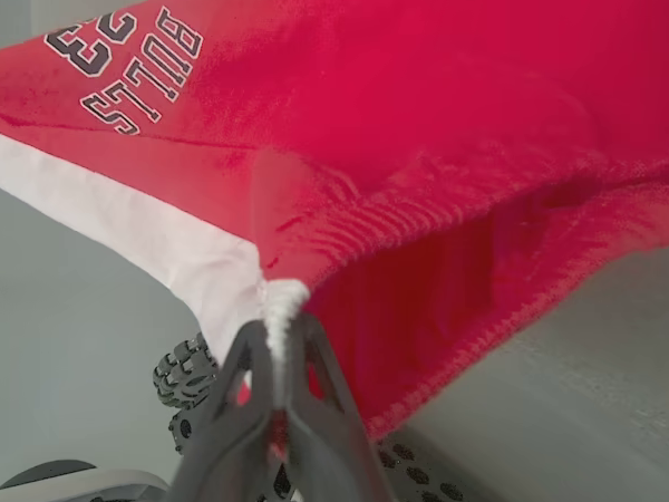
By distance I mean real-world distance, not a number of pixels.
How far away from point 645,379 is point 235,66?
0.193m

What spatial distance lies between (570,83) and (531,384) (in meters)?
0.107

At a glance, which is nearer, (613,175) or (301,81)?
(613,175)

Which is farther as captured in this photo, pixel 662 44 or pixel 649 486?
pixel 649 486

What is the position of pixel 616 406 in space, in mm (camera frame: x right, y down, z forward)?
(91, 51, 192)

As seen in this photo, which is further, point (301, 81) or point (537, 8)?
point (301, 81)

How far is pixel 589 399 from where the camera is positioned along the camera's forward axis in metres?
0.198

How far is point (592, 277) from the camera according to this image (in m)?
0.191

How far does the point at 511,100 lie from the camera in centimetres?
17.6

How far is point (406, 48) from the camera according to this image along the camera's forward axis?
0.658ft

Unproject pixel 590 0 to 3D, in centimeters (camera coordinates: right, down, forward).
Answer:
(7.3, -7.2, 16.5)

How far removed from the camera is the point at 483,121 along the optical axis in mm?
178

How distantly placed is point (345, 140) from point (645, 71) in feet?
0.300

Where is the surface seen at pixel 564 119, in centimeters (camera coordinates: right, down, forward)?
(6.6, -3.8, 16.7)

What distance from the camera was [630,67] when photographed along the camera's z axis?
0.160m

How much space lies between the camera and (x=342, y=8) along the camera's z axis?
0.216m

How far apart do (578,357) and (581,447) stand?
0.033 metres

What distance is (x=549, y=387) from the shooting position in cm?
20.7

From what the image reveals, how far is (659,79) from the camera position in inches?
6.17

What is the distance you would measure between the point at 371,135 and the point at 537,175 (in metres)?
0.058

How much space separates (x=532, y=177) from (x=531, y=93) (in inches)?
1.17
